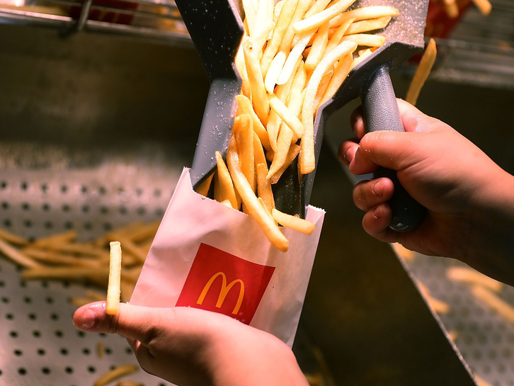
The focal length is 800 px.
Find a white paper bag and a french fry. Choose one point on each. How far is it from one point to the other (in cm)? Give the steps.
White paper bag: pixel (227, 264), depth: about 51.9 cm
French fry: pixel (311, 105), depth: about 54.2 cm
Difference in the image plane: about 12.0 cm
Depth difference = 54.2 - 51.9 = 2.3 cm
Straight-line distance = sqrt(difference in the image plane^2 + depth difference^2) = sqrt(12.0^2 + 2.3^2) = 12.2 cm
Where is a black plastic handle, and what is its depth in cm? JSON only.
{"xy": [389, 120], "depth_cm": 56.5}
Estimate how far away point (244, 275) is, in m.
0.522
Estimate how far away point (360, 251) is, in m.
0.728
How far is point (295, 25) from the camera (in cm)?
54.9
